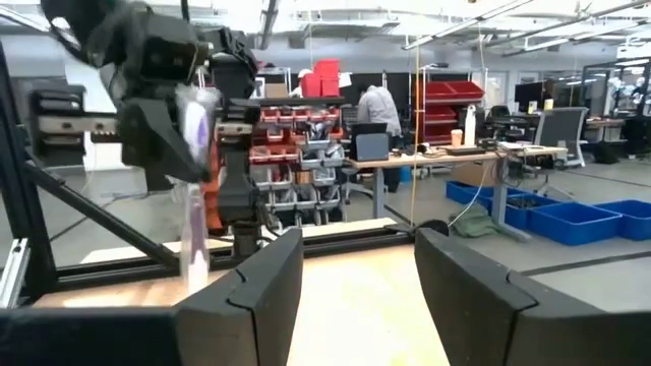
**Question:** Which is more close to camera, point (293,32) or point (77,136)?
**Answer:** point (77,136)

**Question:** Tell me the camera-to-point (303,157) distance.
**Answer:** 2.28 m

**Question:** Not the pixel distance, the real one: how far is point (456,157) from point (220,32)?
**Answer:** 2.26 m

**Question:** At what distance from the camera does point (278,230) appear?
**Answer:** 0.76 m

